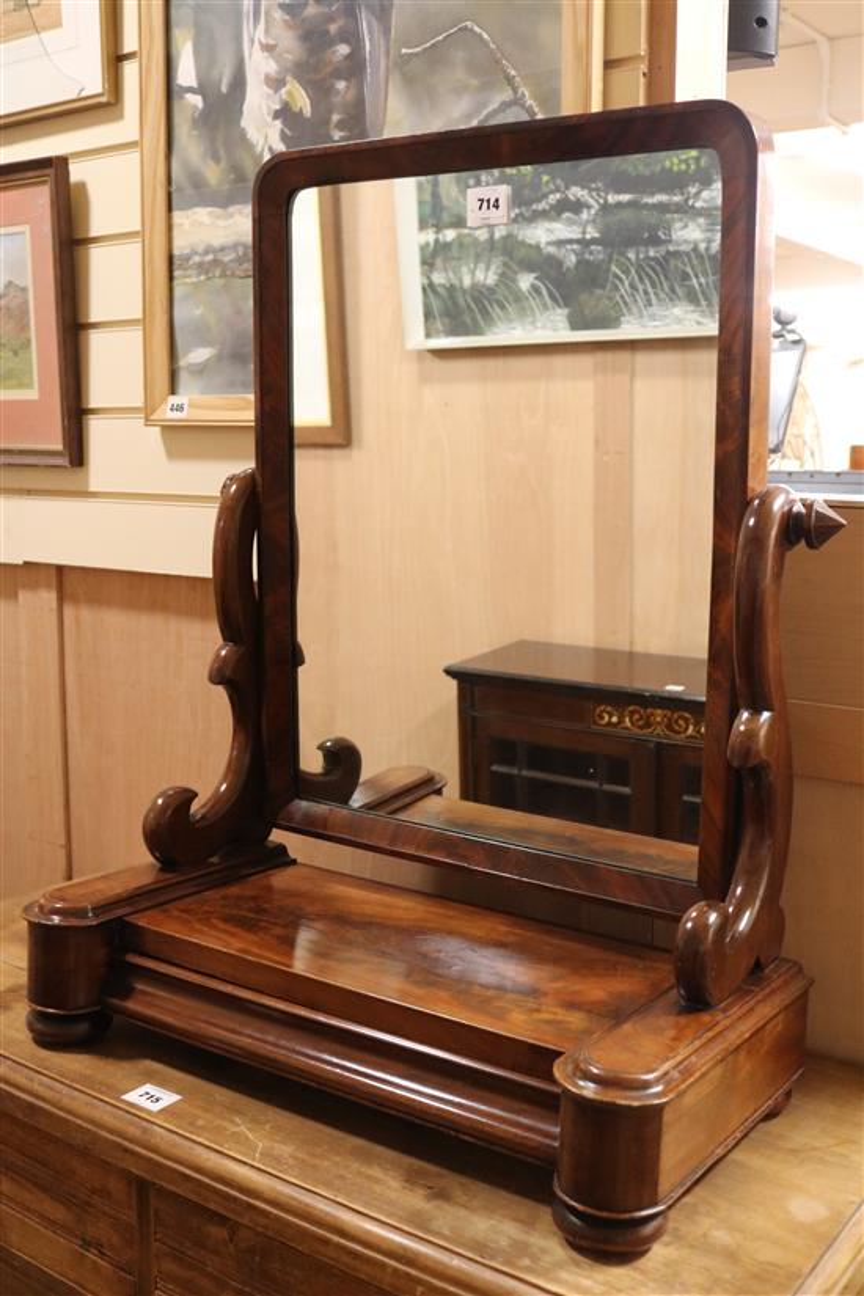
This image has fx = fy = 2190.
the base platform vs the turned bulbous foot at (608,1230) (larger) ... The base platform.
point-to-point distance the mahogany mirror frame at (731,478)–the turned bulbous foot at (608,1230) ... 0.6 m.
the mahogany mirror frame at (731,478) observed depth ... 1.7 m.
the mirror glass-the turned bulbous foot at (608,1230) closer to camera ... The turned bulbous foot.
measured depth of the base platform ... 1.7 m.
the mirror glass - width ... 0.3 m.
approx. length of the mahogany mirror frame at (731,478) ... 0.6 m.
